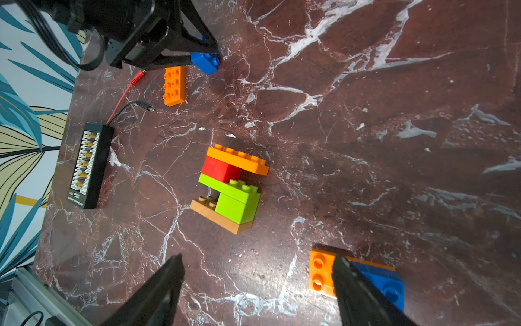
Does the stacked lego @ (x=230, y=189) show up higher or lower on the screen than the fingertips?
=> Higher
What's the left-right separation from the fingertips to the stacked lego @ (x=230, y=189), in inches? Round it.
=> Left 1 in
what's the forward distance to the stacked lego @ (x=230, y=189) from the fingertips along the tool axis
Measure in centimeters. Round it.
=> Around 9 cm
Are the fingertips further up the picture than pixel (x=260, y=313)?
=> Yes
